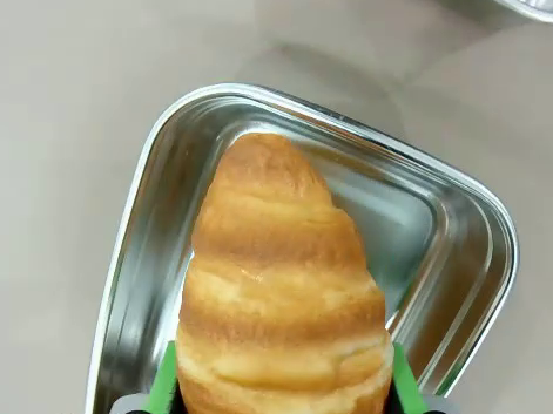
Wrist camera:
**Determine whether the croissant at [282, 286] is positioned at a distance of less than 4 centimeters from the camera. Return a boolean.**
False

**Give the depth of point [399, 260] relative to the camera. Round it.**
~18 centimeters.

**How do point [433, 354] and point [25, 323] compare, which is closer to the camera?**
Point [433, 354].

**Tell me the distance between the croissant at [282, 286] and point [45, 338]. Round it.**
~20 centimeters.

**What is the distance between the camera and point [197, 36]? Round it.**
~17 centimeters.

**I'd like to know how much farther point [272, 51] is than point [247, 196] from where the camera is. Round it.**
~7 centimeters.

